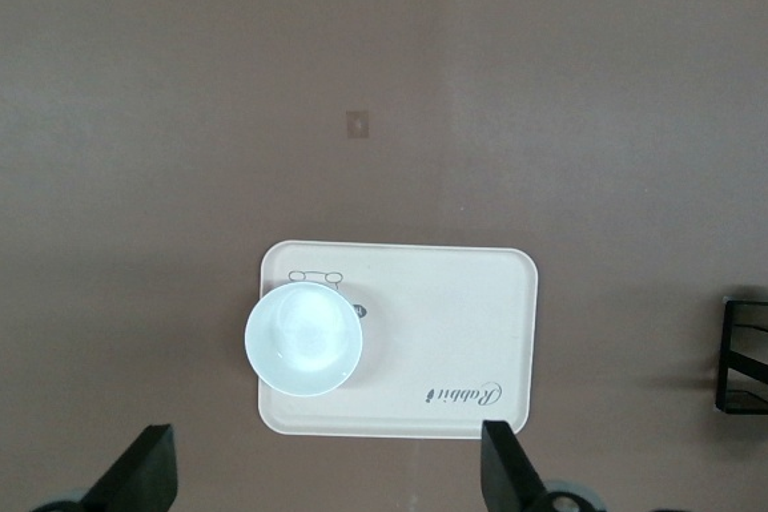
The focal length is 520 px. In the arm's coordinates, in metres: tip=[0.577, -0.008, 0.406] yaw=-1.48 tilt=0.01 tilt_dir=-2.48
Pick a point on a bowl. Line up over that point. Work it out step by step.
Bowl: pixel (304, 330)
Going straight down, the gripper lands at: (352, 257)
Offset right in the picture ≈ -0.054 m
Offset up in the picture ≈ -0.077 m
Picture right, in the arm's axes = (cos(yaw), sin(yaw)) = (cos(-1.48), sin(-1.48)) = (0.091, -0.996)
Picture up, in the arm's axes = (-sin(yaw), cos(yaw)) = (0.996, 0.091)
Move = offset right × picture right + offset up × picture up = -0.054 × (0.091, -0.996) + (-0.077) × (0.996, 0.091) = (-0.082, 0.047) m
New position = tip + move = (0.577, -0.008) + (-0.082, 0.047) = (0.495, 0.039) m
Distance to move = √((-0.082)² + 0.047²) = 0.095 m
Lined up already (within 0.02 m)? 0.095 ≥ 0.02, so no
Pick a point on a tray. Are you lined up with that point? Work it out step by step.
Tray: pixel (446, 311)
Going straight down, the gripper lands at: (352, 257)
Offset right in the picture ≈ 0.105 m
Offset up in the picture ≈ -0.065 m
Picture right, in the arm's axes = (cos(yaw), sin(yaw)) = (cos(-1.48), sin(-1.48)) = (0.091, -0.996)
Picture up, in the arm's axes = (-sin(yaw), cos(yaw)) = (0.996, 0.091)
Move = offset right × picture right + offset up × picture up = 0.105 × (0.091, -0.996) + (-0.065) × (0.996, 0.091) = (-0.055, -0.110) m
New position = tip + move = (0.577, -0.008) + (-0.055, -0.110) = (0.522, -0.118) m
Distance to move = √((-0.055)² + (-0.110)²) = 0.123 m
Lined up (within 0.02 m)? 0.123 ≥ 0.02, so no
